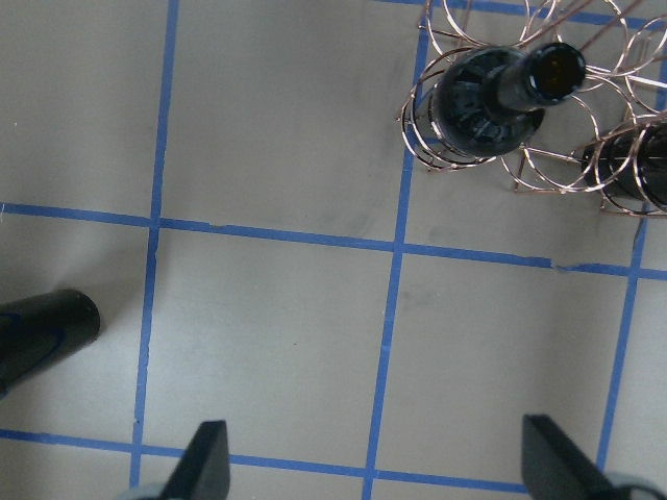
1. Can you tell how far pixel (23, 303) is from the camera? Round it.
It's about 41 centimeters away.
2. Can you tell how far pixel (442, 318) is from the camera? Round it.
It's about 49 centimeters away.
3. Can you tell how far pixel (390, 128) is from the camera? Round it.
It's about 47 centimeters away.
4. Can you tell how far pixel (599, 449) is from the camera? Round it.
It's about 50 centimeters away.
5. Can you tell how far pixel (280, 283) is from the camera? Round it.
It's about 48 centimeters away.
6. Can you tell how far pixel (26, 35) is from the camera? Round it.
It's about 46 centimeters away.
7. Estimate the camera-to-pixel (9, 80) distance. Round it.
I'd say 47 centimeters.
